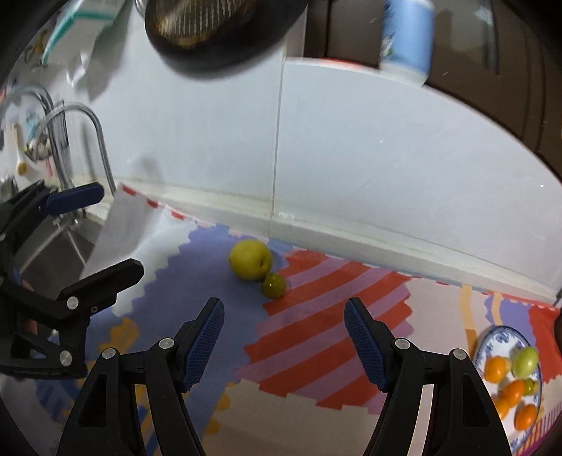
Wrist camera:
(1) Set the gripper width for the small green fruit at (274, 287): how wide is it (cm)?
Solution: About 2.7cm.
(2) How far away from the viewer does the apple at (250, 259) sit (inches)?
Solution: About 9.2in.
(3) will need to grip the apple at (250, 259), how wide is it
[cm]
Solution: About 4.9cm.
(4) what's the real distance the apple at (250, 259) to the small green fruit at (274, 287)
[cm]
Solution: About 4.0cm.
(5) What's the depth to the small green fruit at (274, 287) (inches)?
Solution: About 9.1in.
